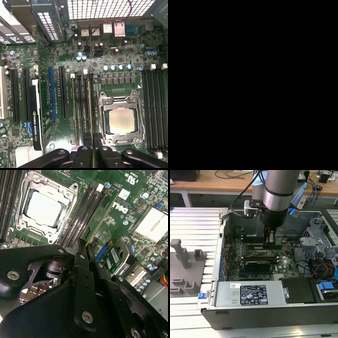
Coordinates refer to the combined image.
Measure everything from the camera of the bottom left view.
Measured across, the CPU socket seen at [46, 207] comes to 7.7cm.
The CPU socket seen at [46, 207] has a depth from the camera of 20.7cm.
